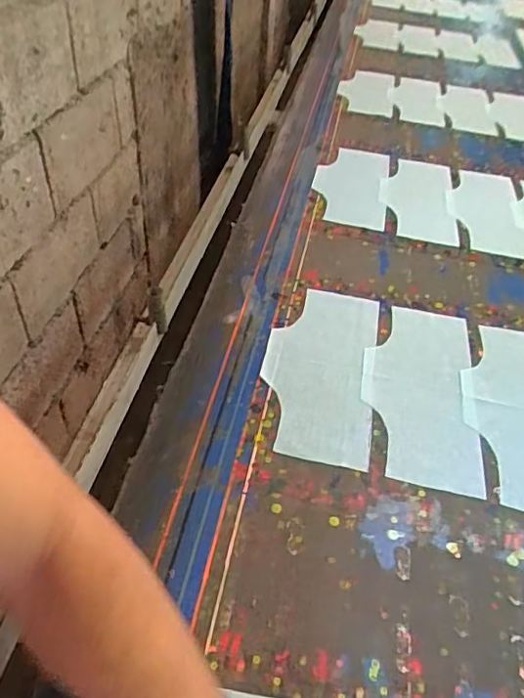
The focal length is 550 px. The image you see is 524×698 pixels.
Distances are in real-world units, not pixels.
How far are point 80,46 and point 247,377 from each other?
1.033m

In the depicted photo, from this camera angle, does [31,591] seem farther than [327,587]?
No

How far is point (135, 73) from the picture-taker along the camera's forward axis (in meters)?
1.567

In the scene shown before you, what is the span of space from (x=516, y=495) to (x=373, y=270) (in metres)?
0.406

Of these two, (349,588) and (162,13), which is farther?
(162,13)

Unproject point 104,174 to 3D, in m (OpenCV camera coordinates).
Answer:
(-0.419, -0.463, 1.462)

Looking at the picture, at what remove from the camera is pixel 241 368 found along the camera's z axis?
67.1 cm

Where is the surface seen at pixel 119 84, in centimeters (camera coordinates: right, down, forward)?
(-38.1, -70.9, 147.8)

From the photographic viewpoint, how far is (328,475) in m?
0.576

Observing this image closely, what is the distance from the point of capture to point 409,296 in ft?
2.682

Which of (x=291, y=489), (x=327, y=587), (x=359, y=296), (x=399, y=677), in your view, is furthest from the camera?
(x=359, y=296)

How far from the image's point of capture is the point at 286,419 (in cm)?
61.6

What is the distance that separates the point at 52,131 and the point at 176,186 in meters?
0.922

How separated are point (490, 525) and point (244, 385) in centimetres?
29.9

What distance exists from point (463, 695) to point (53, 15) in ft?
4.327

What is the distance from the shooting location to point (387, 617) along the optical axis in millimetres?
477

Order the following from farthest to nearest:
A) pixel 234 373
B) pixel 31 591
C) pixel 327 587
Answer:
pixel 234 373
pixel 327 587
pixel 31 591

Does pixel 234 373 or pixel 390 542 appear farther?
pixel 234 373

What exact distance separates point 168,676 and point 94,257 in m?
1.291

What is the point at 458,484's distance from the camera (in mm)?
583

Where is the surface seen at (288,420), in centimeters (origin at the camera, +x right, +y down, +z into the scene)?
(3.0, 8.0, 61.6)

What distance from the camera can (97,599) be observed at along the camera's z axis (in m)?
0.330

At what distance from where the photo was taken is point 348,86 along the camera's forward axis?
1586 mm
